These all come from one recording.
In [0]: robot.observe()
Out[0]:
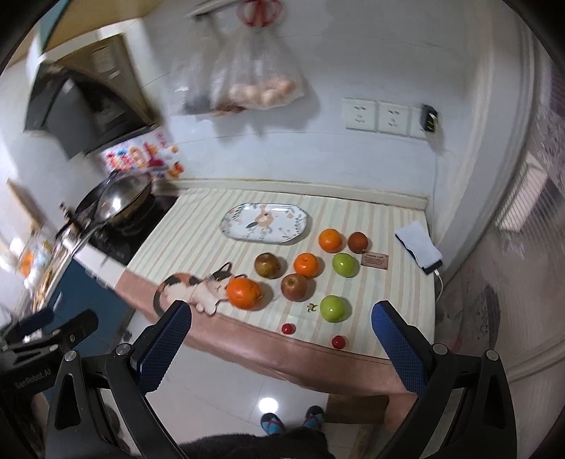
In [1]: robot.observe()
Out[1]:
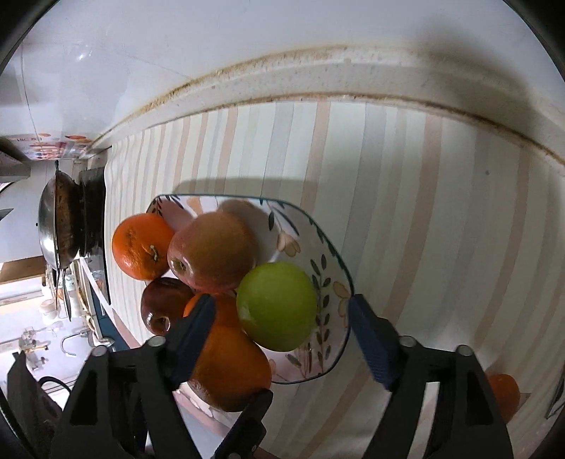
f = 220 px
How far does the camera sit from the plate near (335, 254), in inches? roughly 4.8 inches
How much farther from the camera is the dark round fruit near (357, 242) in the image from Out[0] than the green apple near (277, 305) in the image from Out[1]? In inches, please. 15.8 inches
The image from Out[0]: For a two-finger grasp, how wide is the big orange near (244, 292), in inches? roughly 3.3 inches
